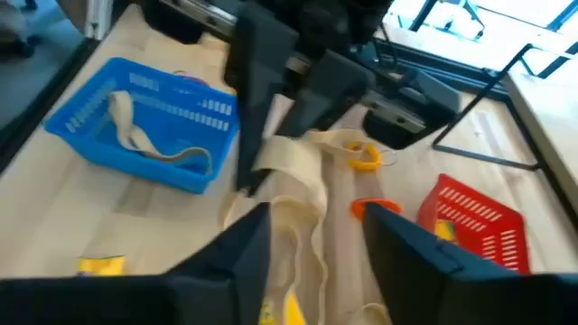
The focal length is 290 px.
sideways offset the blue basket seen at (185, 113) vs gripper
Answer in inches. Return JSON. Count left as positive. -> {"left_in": 5.7}
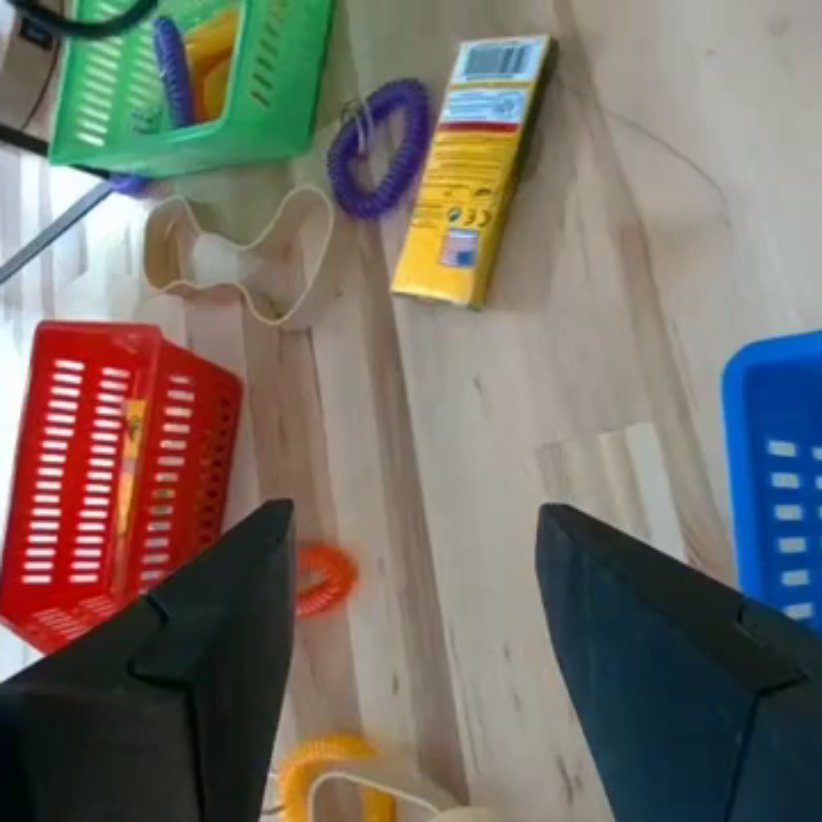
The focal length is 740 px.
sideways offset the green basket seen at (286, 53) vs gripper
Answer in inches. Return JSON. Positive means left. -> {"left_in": 1.4}
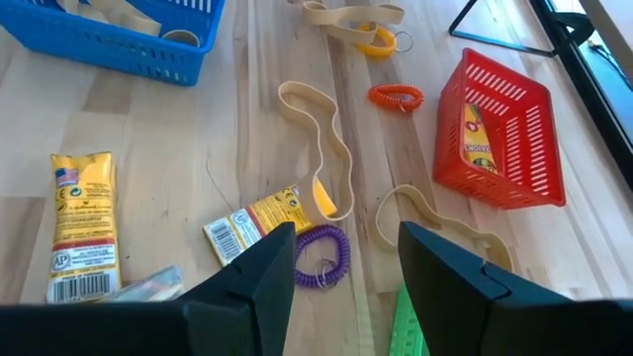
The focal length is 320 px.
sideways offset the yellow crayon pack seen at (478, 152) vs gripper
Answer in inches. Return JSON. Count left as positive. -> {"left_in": -5.8}
